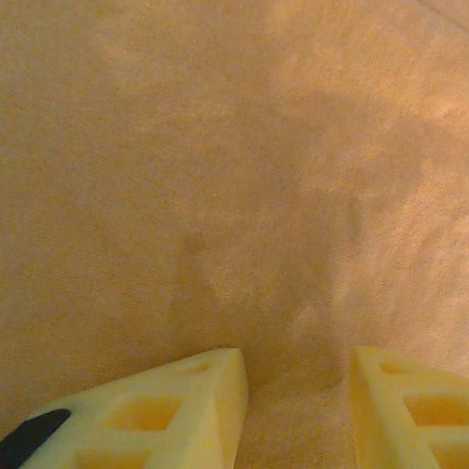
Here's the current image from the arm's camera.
| TCP correction for the crinkled sheet at <251, 152> | 0.9 centimeters to the left, then 4.4 centimeters up |
| TCP to the crinkled sheet at <251, 152> along tool axis | 1.8 centimeters |
